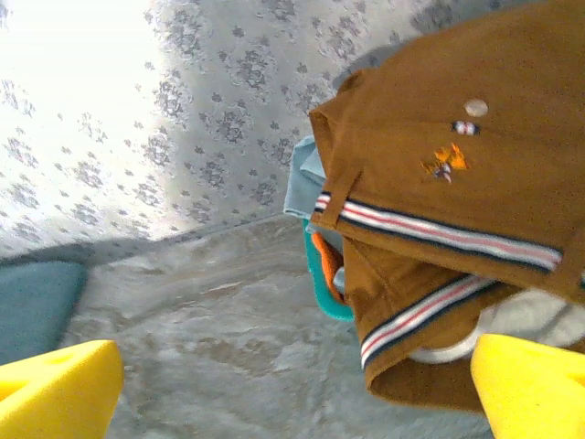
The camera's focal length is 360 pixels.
(1) how far forward along the approach axis is the pale blue garment located at (x=300, y=188) relative to the finger tips
Solution: About 12.5 inches.
(2) How far must I translate sideways so my jaws align with the pale blue garment located at (x=300, y=188)?
Solution: Estimate: 0.3 inches to the right.
(3) How far must I push the gripper forward so the fingertips line up with the teal basket located at (x=324, y=284)?
Solution: Roughly 8.6 inches ahead of the tips.
(4) gripper has to go right for the teal basket located at (x=324, y=284)? (yes/no)
Solution: Yes.
